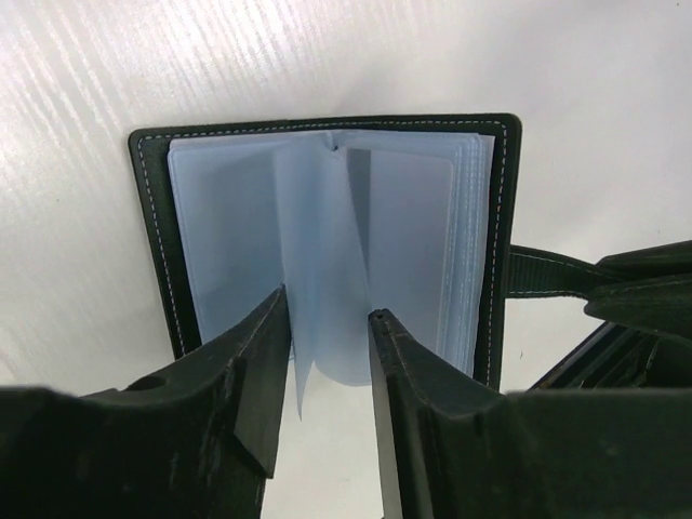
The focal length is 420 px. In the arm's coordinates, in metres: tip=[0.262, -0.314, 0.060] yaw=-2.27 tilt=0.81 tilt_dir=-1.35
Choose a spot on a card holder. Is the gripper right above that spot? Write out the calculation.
Card holder: at (270, 204)
Going straight down, the gripper lands at: (316, 308)
Error right in the image ≈ -0.010 m
Error up in the image ≈ 0.038 m
Image right, in the arm's axes = (cos(yaw), sin(yaw)) = (cos(-2.27), sin(-2.27)) = (-0.644, -0.765)
Image up, in the arm's axes = (-sin(yaw), cos(yaw)) = (0.765, -0.644)
Move = error right · image right + error up · image up = -0.010 · (-0.644, -0.765) + 0.038 · (0.765, -0.644) = (0.036, -0.017) m
New position = tip + move = (0.262, -0.314) + (0.036, -0.017) = (0.298, -0.331) m
Distance to move = √(0.036² + (-0.017)²) = 0.040 m
Lined up (within 0.02 m)? 0.040 ≥ 0.02, so no
